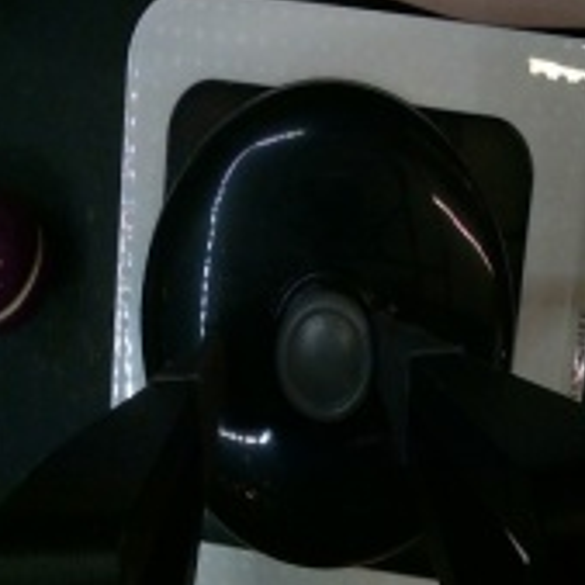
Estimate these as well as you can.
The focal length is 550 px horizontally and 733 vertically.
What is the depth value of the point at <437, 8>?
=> I'd say 7.2 in.
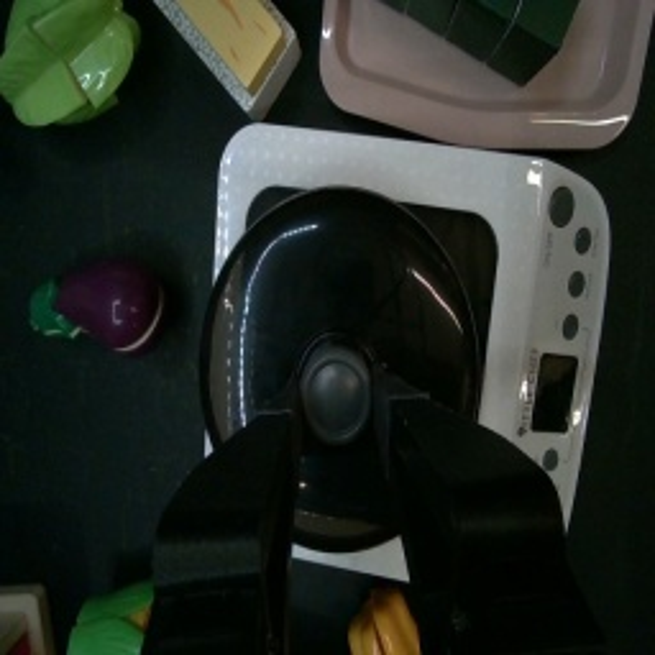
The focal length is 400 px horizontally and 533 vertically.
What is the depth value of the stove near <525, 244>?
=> I'd say 6.9 in.
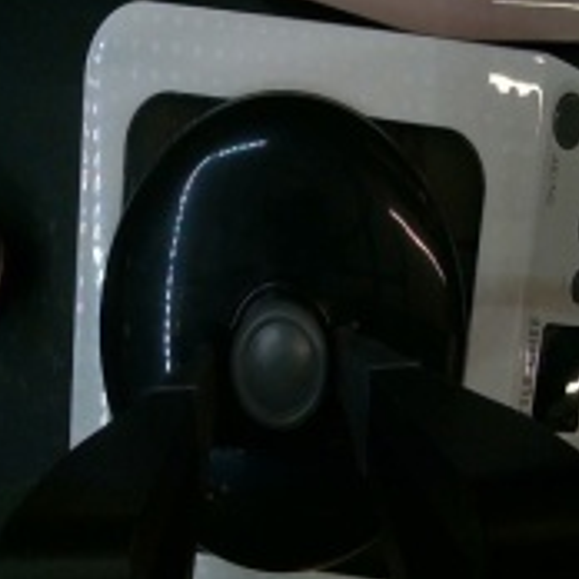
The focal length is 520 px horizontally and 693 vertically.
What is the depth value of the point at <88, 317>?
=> I'd say 6.4 in.
